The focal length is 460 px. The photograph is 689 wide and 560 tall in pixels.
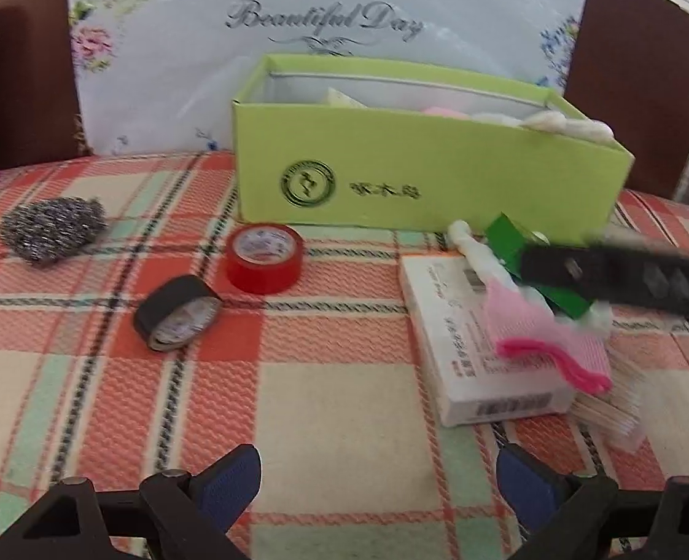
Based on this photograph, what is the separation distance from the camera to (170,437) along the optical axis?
18.5 cm

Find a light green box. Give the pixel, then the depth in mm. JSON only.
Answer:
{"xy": [427, 169], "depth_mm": 290}

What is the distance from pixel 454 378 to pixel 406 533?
69 mm

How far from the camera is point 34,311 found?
0.768 feet

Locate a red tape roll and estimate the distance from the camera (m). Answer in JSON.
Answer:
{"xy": [263, 259], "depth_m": 0.257}

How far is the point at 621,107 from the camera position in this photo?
0.411 meters

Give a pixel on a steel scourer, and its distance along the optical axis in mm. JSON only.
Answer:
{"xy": [54, 227], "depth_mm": 249}

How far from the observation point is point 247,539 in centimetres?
15.2

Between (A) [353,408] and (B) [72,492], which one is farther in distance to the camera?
(A) [353,408]

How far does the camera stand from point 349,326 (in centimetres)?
24.6

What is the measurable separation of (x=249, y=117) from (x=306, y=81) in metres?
0.158

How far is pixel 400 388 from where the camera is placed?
0.215 meters

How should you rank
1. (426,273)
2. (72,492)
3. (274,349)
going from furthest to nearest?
(426,273) → (274,349) → (72,492)

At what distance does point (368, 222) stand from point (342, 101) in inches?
4.97

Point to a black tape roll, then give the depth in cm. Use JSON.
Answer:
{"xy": [178, 313], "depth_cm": 21.4}

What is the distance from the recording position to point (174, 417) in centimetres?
19.4

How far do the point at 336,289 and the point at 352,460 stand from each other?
0.110 m

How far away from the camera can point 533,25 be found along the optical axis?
363 mm

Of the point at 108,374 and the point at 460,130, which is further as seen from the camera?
the point at 460,130

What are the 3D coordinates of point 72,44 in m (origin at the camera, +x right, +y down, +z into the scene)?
(-0.264, -0.236, 0.343)

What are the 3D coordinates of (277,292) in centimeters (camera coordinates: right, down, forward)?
(-3.9, 0.7, 26.2)

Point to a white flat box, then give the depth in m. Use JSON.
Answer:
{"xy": [475, 347], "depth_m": 0.206}
